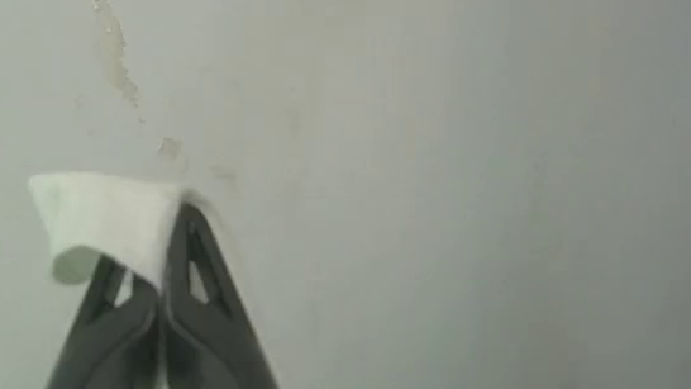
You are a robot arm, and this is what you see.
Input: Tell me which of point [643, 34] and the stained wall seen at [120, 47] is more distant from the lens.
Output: Point [643, 34]
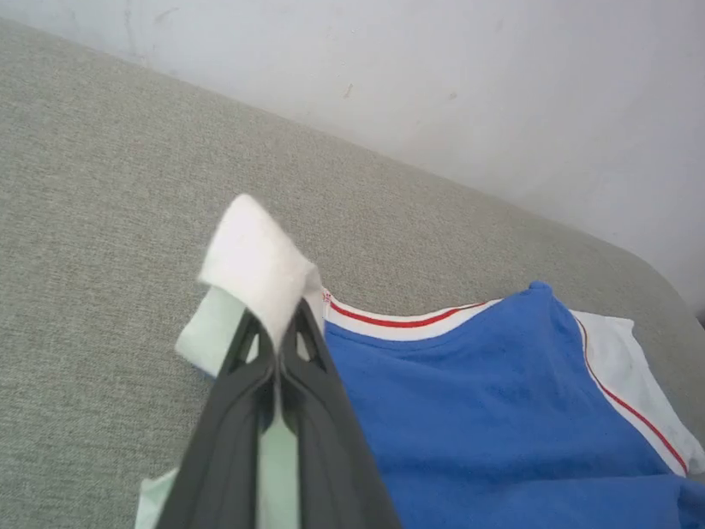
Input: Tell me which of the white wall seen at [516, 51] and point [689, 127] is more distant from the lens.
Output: Point [689, 127]
